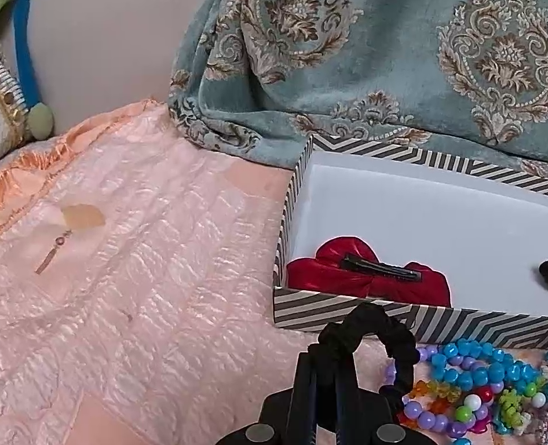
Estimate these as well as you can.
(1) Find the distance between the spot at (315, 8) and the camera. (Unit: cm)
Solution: It's about 44 cm away.
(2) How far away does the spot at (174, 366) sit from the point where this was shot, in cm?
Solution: It's about 19 cm away.
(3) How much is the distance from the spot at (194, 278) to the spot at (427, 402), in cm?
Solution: Best guess: 17 cm.
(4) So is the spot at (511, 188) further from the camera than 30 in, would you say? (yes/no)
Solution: No.
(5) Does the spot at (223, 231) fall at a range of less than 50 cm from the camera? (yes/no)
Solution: Yes.
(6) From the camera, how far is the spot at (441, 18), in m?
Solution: About 0.39 m.
